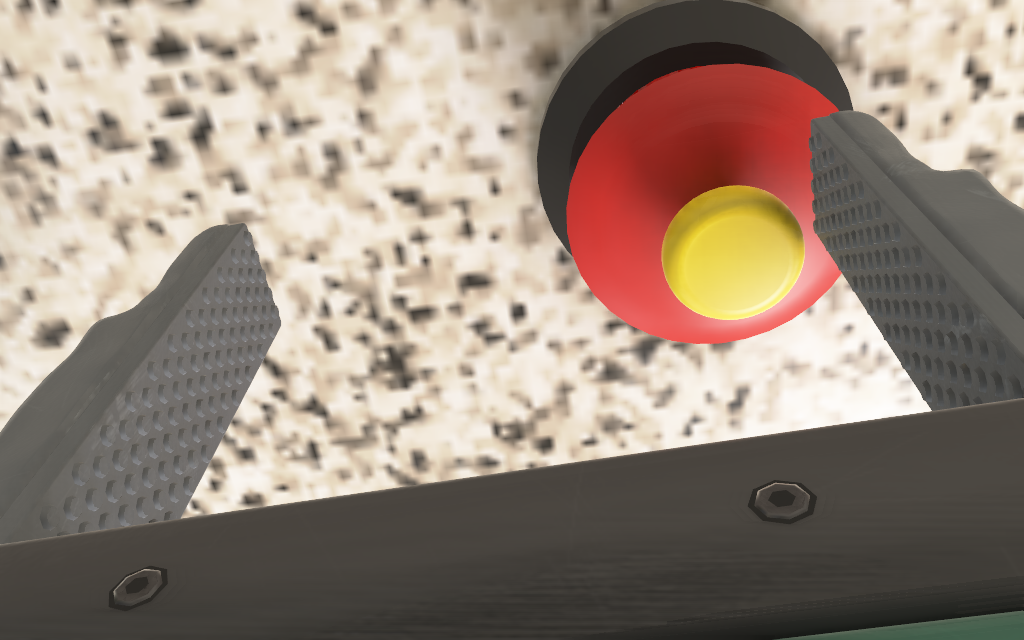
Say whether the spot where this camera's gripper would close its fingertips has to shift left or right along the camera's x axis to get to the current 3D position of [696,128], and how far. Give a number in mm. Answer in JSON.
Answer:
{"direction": "right", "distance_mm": 35}

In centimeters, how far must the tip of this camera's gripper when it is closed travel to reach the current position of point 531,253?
7.0

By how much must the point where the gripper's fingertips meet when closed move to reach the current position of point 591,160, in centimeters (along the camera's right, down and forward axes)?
(1.4, -1.6, 1.4)

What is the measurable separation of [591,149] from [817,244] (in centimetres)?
5.4

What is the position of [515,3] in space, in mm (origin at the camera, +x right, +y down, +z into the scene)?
(1, -76, 224)

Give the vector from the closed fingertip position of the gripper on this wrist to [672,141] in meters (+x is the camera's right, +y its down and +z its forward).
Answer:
(0.030, -0.019, 0.009)

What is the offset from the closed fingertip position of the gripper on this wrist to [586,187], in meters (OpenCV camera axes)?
(0.013, -0.010, 0.017)

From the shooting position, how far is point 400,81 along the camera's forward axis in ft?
0.77

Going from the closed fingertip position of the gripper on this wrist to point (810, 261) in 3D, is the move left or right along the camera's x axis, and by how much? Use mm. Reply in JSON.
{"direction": "right", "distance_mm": 63}

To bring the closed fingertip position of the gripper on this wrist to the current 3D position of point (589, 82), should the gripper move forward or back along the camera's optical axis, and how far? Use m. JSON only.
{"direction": "forward", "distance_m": 0.037}

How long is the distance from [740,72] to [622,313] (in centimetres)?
6.0

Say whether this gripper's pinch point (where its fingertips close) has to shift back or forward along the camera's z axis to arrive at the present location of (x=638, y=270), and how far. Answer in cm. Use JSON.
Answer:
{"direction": "forward", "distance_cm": 2.3}

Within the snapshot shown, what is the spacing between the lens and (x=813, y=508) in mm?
66

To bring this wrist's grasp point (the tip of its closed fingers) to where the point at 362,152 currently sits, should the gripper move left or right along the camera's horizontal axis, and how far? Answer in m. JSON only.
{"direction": "left", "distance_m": 0.042}

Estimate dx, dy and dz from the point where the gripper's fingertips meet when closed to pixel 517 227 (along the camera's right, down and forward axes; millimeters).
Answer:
(-2, -7, 67)

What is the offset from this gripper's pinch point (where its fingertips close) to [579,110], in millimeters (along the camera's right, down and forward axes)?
(13, -32, 38)

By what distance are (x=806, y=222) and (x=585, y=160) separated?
0.05m

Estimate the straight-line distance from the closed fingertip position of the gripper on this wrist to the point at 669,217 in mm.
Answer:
35

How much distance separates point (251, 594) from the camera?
2.78 inches

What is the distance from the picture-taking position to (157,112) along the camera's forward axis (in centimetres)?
24.0
